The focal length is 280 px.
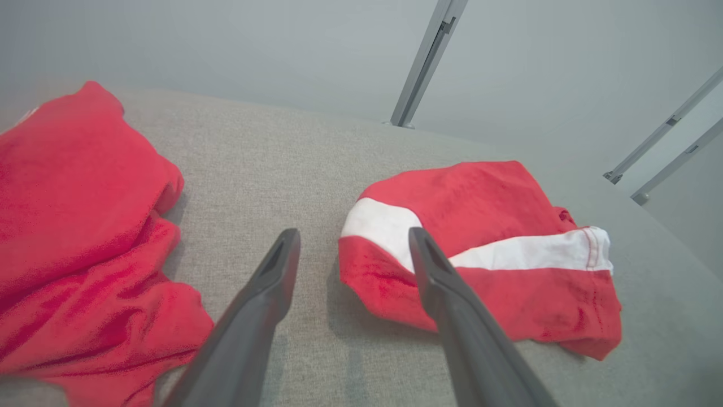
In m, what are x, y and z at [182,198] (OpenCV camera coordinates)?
(-0.133, -0.013, 0.203)

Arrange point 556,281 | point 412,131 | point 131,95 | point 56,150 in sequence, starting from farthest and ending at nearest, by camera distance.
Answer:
point 412,131, point 131,95, point 556,281, point 56,150

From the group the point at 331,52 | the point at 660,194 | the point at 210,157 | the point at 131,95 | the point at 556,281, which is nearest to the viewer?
the point at 556,281

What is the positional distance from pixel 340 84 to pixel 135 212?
1.861ft

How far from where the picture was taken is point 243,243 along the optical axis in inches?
7.57

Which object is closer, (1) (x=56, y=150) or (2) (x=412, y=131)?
(1) (x=56, y=150)

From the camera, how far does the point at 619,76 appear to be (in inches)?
30.09

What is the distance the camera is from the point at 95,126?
0.171m

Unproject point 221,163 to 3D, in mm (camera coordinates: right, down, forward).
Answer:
(-123, -47, 242)

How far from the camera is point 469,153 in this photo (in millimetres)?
431

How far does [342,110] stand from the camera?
26.27 inches

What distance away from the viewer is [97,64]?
1.586 feet

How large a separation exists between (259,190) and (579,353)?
29.2cm

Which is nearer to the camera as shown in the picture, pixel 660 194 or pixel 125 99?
pixel 125 99

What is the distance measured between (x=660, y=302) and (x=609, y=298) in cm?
21.5

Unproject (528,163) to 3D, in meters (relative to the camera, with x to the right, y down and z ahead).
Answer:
(0.314, -0.099, 0.506)

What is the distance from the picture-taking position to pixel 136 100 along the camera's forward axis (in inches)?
10.78

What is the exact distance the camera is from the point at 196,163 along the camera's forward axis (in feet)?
0.765

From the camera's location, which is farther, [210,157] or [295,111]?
[295,111]

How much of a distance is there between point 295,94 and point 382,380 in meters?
0.607

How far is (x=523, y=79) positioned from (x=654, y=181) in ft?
1.978

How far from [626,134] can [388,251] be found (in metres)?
1.266

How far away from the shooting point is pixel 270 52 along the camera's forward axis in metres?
0.544
